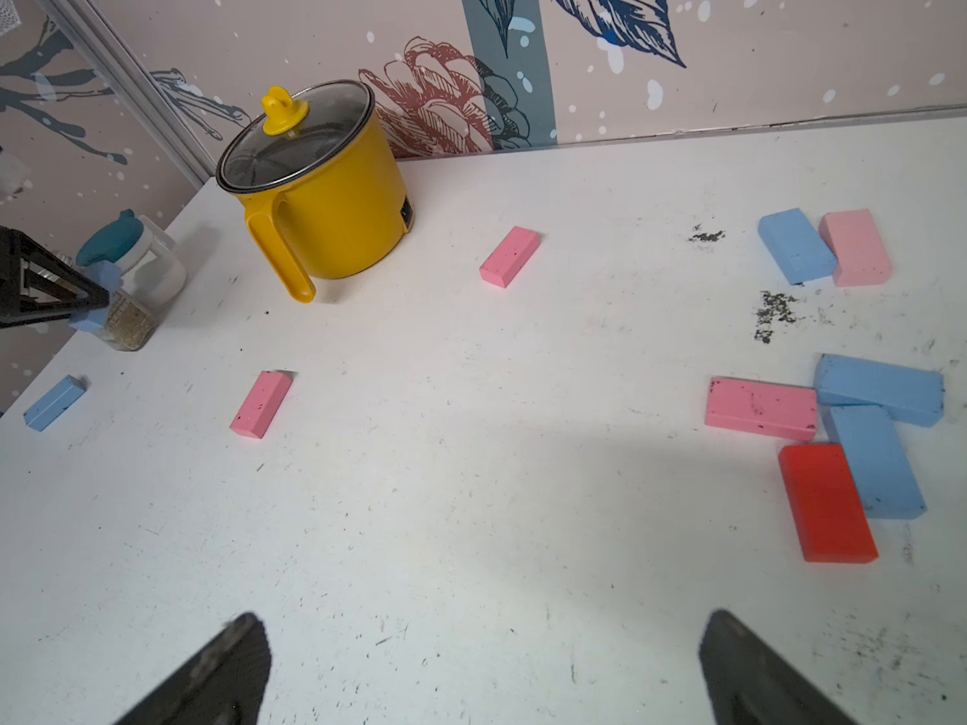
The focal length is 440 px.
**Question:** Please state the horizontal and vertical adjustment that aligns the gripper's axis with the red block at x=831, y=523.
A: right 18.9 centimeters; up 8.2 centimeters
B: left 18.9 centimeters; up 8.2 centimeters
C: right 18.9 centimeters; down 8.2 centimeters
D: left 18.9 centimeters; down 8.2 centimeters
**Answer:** C

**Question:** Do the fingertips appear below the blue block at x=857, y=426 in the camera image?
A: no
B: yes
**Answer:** B

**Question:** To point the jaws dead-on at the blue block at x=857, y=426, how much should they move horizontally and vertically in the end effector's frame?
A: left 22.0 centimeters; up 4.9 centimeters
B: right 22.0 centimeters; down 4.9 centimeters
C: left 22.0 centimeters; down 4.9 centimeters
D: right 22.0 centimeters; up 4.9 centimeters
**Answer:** B

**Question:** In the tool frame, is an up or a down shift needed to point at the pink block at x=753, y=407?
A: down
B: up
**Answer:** A

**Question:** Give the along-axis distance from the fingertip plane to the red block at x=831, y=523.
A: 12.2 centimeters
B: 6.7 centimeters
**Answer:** A

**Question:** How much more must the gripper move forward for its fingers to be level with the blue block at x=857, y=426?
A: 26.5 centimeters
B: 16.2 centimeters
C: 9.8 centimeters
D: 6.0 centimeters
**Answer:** B

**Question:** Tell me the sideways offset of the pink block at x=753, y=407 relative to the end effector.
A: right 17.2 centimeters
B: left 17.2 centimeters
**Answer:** A

